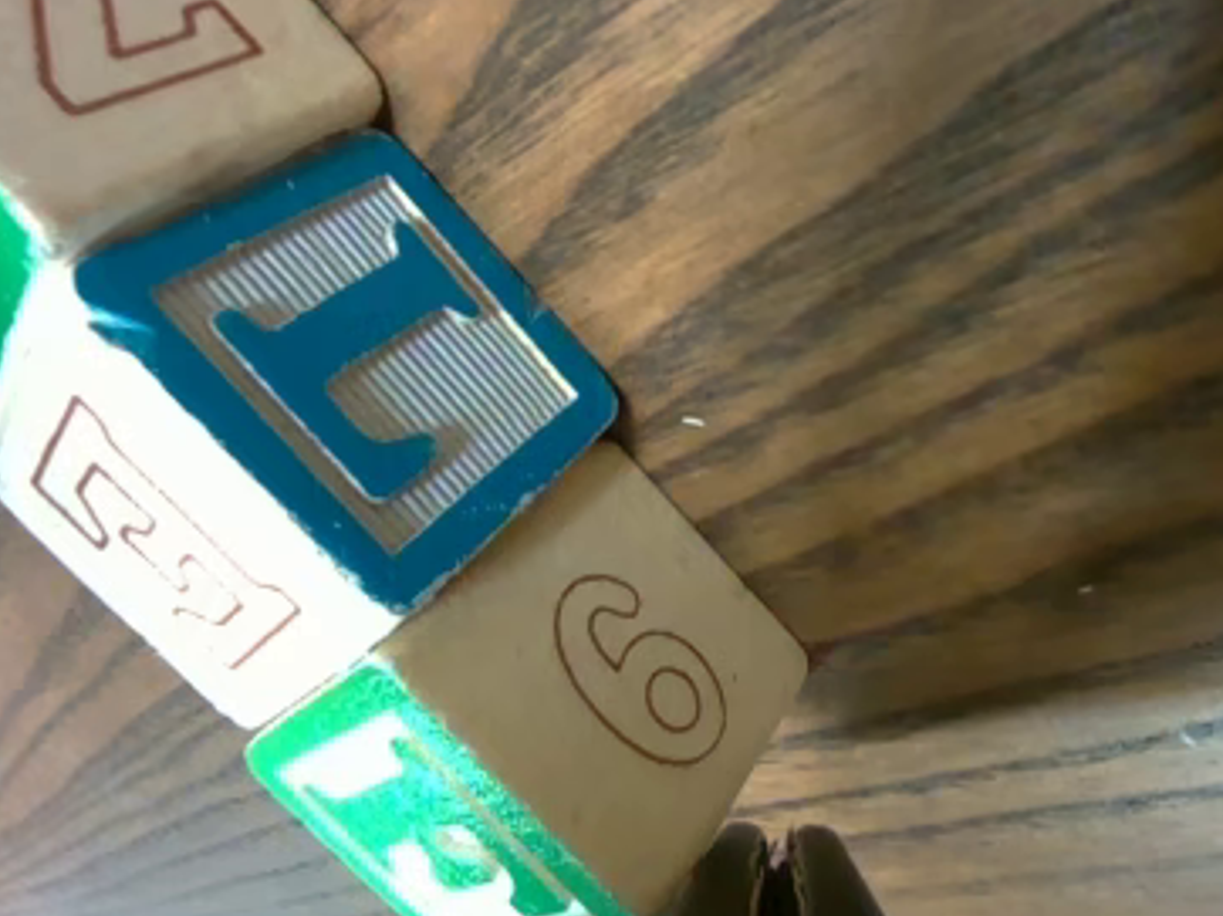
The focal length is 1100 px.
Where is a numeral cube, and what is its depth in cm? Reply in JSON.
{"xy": [312, 397], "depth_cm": 7.4}
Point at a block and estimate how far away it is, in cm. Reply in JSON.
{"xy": [515, 772], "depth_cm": 7.8}
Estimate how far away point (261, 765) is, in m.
0.089
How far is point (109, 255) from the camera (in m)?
0.068
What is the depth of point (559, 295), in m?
0.090
